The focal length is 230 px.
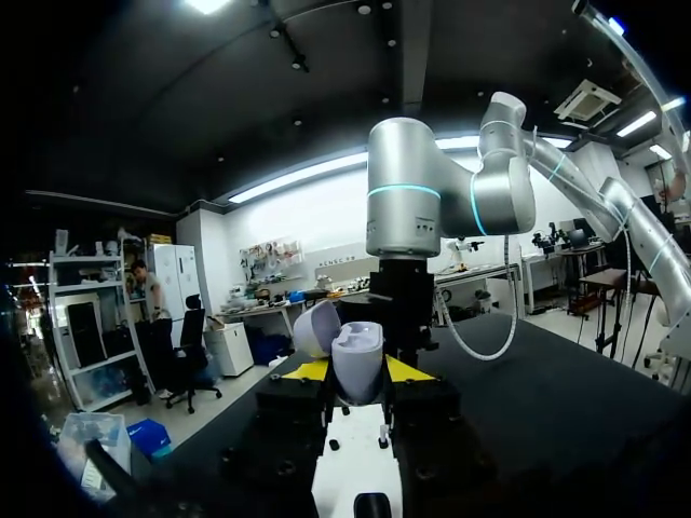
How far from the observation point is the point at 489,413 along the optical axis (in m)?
0.222

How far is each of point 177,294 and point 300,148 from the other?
2790 millimetres

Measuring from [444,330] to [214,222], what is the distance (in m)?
3.982

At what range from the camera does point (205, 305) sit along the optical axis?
2.877 metres

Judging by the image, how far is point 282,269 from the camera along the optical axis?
3.297m

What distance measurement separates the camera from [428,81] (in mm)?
2152

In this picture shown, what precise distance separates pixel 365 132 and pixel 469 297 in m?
2.796

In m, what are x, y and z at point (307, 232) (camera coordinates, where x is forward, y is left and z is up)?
(3.264, 0.799, 0.577)

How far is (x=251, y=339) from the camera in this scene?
2.779 meters

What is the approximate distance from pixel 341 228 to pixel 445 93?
8.448ft

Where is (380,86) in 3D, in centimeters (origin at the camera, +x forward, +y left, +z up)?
(223.9, -24.9, 240.8)

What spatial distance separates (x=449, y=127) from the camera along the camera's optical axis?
262.9cm

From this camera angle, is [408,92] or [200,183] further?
[200,183]

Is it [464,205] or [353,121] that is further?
[353,121]

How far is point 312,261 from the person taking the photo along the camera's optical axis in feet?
10.574

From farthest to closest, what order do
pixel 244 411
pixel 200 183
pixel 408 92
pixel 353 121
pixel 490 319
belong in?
pixel 200 183 → pixel 353 121 → pixel 408 92 → pixel 490 319 → pixel 244 411

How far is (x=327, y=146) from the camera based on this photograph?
9.801 ft

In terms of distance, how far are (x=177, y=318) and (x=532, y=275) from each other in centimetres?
507.1

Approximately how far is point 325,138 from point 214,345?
3.229 meters

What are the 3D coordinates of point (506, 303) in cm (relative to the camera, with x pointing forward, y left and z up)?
(265.2, -199.5, -44.1)

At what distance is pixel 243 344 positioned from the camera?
2.494 m

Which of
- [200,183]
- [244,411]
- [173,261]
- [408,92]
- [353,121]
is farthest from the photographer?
[200,183]
